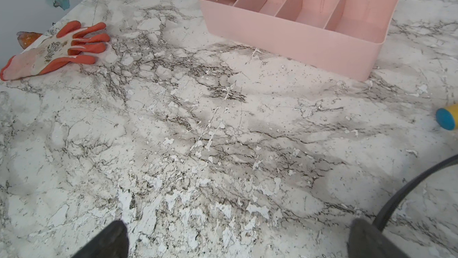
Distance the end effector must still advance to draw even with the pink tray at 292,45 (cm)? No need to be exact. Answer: I'd say 28 cm.
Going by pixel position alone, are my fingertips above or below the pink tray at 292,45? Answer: In the frame, the fingertips are below the pink tray at 292,45.
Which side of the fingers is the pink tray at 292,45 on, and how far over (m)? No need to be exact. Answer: Best guess: 0.09 m to the right.
